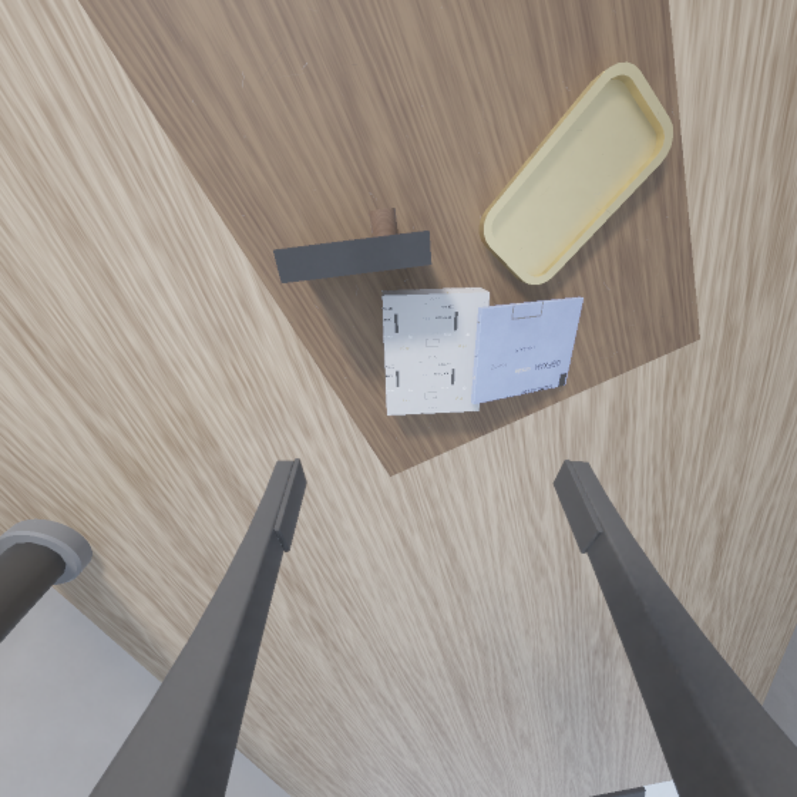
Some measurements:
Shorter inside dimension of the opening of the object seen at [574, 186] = 7 cm
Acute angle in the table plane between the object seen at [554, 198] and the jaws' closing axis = 50°
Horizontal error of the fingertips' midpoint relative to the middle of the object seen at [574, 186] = 18 cm
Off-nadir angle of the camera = 26°
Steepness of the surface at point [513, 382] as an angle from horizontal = 17°
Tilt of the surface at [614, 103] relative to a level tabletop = 0°
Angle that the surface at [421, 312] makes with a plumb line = 90°
